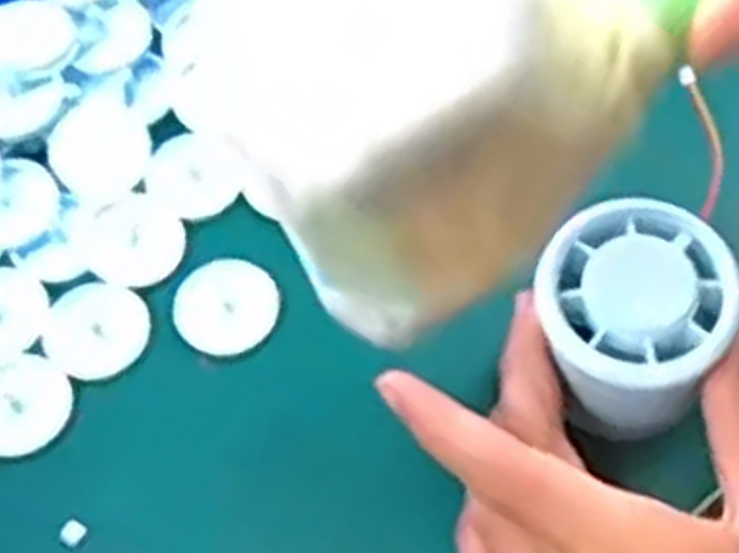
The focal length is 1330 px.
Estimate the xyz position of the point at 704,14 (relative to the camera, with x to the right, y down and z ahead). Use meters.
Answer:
(0.067, -0.053, 0.262)

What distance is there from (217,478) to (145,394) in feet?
0.115

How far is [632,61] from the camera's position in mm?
259

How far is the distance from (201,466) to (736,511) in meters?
0.160

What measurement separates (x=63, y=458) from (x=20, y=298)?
54mm

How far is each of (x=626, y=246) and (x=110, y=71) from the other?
187 millimetres

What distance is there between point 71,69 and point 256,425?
0.136 meters

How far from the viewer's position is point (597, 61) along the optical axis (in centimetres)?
25.2

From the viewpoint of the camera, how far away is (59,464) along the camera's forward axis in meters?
0.408

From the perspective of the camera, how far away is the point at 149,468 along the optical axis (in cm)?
40.8

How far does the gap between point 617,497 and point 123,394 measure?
0.531 feet

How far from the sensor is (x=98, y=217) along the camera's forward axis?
1.440 ft

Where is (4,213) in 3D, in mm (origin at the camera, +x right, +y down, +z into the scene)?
(-114, -20, 438)

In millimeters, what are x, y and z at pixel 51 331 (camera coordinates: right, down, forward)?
(-97, 17, 423)

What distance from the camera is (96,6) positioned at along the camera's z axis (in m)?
0.459

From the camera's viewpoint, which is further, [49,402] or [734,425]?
[49,402]

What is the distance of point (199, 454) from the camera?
40.9 centimetres

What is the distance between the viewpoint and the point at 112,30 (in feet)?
1.501

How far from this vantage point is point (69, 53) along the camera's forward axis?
0.453 m
